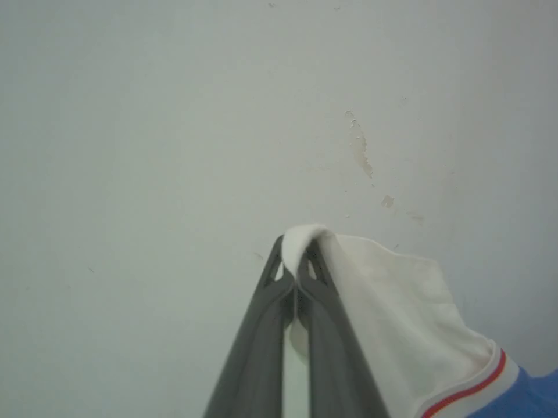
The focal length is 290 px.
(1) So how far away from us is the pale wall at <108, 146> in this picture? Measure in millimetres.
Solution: About 352 millimetres.
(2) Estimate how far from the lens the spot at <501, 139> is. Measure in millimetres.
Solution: About 300 millimetres.
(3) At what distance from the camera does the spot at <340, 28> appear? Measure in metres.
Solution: About 0.311 metres.
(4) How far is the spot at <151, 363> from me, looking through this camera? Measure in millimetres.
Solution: About 360 millimetres.
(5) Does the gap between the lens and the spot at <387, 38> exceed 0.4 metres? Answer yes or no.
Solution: No.
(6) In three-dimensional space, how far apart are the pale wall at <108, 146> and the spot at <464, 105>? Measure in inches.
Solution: About 16.0 inches.
